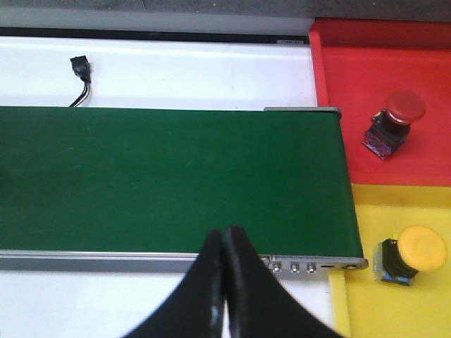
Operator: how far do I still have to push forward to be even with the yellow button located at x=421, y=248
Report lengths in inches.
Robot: around 5.5 inches
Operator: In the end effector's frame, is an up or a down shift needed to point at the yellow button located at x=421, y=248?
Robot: down
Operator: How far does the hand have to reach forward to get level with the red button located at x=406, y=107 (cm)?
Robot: around 24.8 centimetres
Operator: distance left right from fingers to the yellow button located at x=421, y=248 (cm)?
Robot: right: 15.3 centimetres
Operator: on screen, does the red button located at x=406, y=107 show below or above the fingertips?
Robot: above
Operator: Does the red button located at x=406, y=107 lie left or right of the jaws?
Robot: right
